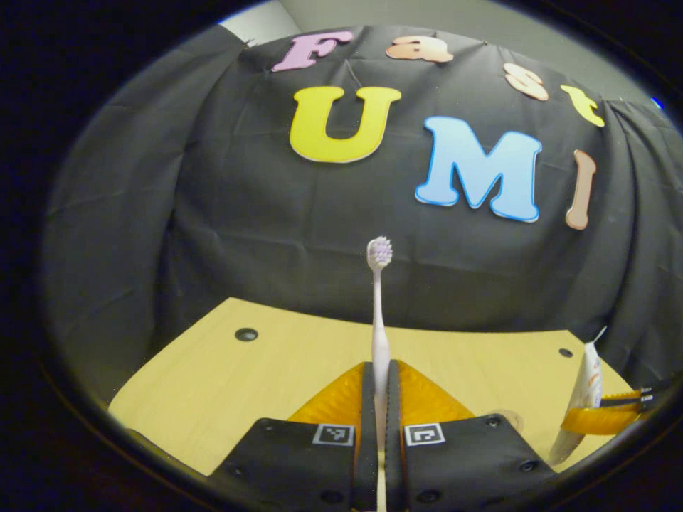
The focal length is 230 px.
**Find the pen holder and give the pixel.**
No pen holder in view, so I can't say.

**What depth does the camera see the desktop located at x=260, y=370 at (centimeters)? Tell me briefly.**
Maybe 37.4 cm.

